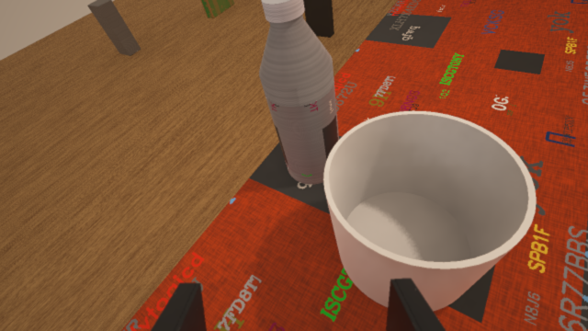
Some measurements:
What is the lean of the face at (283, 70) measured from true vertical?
27 deg

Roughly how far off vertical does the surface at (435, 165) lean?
2 deg

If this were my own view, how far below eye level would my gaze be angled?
49 deg

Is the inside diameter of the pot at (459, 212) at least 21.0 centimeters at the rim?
No

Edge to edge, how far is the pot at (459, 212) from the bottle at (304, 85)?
4.1 centimeters

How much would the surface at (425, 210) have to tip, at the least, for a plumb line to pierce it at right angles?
0 deg

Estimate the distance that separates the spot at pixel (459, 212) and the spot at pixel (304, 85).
17.8 centimeters

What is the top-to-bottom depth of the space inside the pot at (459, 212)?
10.1 centimeters

